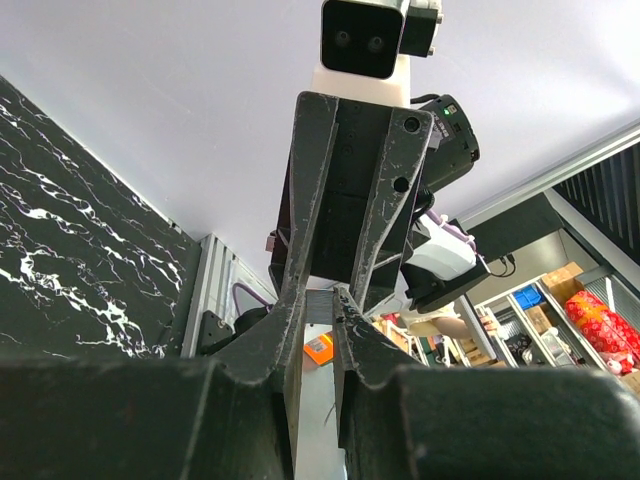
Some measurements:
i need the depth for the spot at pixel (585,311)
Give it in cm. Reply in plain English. From the lens, the spot at pixel (585,311) is about 343.2 cm away.
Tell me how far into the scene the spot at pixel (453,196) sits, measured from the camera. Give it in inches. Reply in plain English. Looking through the camera, the spot at pixel (453,196) is about 33.1 in away.
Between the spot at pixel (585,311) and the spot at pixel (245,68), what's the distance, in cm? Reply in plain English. The 3D distance between the spot at pixel (585,311) and the spot at pixel (245,68) comes to 383.9 cm.
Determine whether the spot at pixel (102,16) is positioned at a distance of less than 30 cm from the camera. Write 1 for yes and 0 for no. 0
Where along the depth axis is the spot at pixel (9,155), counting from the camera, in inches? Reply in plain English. Seen from the camera, the spot at pixel (9,155) lies at a depth of 19.2 in.
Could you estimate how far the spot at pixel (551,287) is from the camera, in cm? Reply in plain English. The camera sees the spot at pixel (551,287) at a depth of 380.9 cm.
